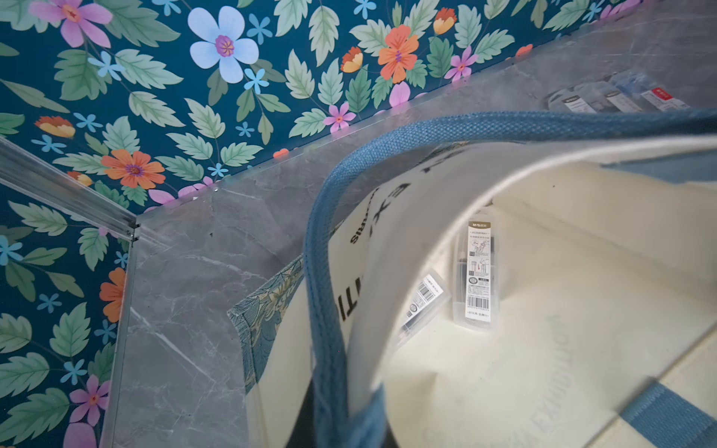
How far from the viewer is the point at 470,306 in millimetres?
259

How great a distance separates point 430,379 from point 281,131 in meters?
0.434

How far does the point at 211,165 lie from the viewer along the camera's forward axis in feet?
1.577

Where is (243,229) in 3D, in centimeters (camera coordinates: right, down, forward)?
(-17.8, 0.6, 43.5)

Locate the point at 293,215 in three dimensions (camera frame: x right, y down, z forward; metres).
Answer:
(-0.089, -0.016, 0.423)

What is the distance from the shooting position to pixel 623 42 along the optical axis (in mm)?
433

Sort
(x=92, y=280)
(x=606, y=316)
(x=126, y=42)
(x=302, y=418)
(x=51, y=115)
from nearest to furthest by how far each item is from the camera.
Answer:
(x=302, y=418)
(x=606, y=316)
(x=126, y=42)
(x=51, y=115)
(x=92, y=280)

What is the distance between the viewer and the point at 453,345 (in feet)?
0.836

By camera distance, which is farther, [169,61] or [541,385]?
[169,61]

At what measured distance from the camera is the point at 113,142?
1.307 feet

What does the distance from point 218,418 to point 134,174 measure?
407 mm

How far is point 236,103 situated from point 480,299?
17.20 inches

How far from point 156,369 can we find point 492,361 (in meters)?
0.439

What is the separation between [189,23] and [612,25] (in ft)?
2.318

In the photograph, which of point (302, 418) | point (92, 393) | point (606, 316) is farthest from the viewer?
point (92, 393)

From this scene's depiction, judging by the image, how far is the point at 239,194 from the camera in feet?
1.554

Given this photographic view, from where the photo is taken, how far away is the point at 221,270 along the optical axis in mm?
408

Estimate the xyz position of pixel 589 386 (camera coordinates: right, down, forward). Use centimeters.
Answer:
(21.5, 13.2, 22.0)

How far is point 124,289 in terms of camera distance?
1.457ft

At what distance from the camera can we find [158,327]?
39.0cm

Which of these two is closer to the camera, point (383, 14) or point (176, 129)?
point (383, 14)

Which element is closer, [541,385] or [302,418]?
[302,418]

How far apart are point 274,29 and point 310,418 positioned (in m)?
0.429
